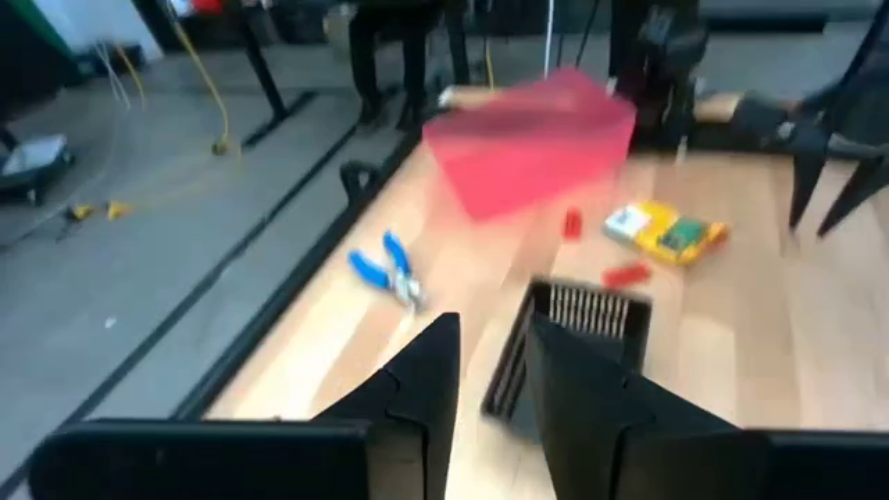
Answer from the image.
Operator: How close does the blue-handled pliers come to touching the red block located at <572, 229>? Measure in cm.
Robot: 19.6
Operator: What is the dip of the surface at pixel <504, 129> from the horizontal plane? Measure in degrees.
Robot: 75
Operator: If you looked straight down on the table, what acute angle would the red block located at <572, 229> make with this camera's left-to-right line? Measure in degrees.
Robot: 79
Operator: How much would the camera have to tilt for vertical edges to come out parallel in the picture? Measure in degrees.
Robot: 42
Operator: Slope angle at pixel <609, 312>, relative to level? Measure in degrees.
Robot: 78
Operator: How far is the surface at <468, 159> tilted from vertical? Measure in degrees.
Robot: 89
